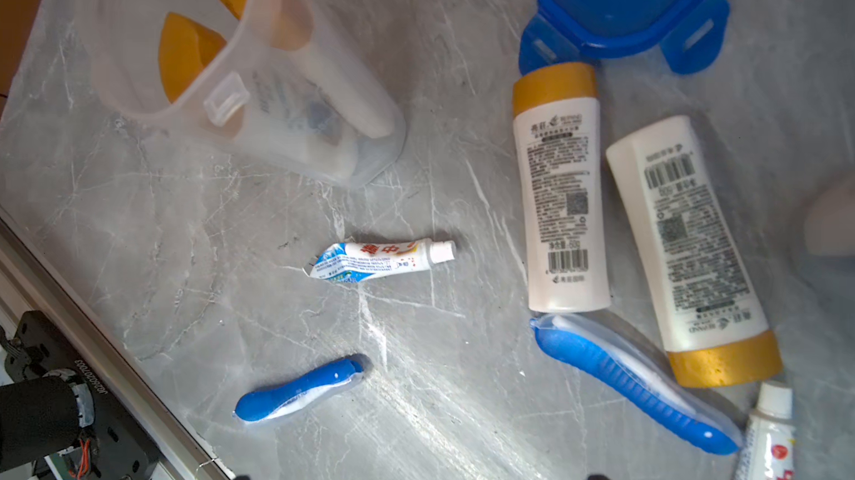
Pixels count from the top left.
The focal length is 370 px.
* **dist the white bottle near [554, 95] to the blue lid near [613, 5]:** 0.05 m
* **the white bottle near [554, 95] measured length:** 0.12 m
